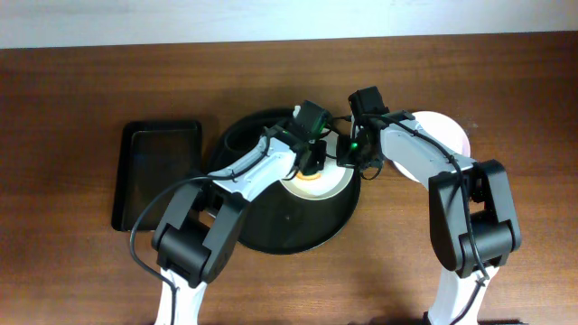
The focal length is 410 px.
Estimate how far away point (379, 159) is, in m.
0.880
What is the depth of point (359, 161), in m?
0.854
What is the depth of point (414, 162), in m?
0.605
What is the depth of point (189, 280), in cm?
53.9
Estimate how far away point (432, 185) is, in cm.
51.5
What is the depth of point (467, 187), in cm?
53.9
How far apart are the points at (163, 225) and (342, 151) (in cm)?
44.6
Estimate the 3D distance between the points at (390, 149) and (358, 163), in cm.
19.7
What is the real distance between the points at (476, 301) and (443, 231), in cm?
16.4
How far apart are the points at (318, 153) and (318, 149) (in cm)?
1.0
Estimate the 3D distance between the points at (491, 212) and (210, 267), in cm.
36.4
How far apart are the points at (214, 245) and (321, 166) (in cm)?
40.1
